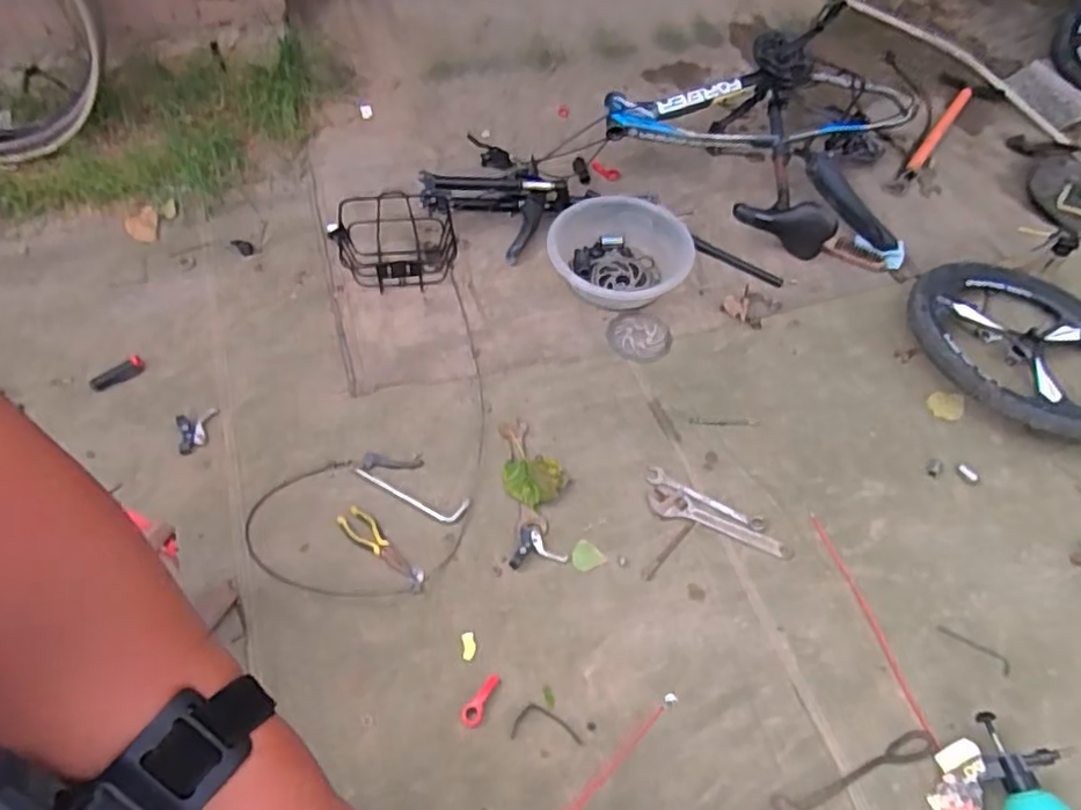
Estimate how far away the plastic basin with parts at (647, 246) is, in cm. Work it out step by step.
Edge pixels: (547, 253), (697, 253)
True span across the line of sight ≈ 37.1 cm
Span in pixels = 697 - 547 = 150 px
Focal length ≈ 690 px
Distance from the camera = focal length × true span / span in pixels = 690 × 37.1 / 150 = 170.7 cm
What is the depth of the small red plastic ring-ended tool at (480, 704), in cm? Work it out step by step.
Edge pixels: (492, 673), (466, 727)
True span across the line of sight ≈ 10.2 cm
Span in pixels = √((492 - 466)² + (727 - 673)²) = 60 px
Distance from the camera = focal length × true span / span in pixels = 690 × 10.2 / 60 = 117.3 cm
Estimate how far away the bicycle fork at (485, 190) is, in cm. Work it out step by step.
Edge pixels: (420, 192), (570, 192)
True span across the line of sight ≈ 39.4 cm
Span in pixels = 570 - 420 = 150 px
Distance from the camera = focal length × true span / span in pixels = 690 × 39.4 / 150 = 181.2 cm
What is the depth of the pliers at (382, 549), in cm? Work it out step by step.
Edge pixels: (340, 514), (424, 580)
True span across the line of sight ≈ 20.4 cm
Span in pixels = √((424 - 340)² + (580 - 514)²) = 107 px
Distance from the camera = focal length × true span / span in pixels = 690 × 20.4 / 107 = 131.6 cm
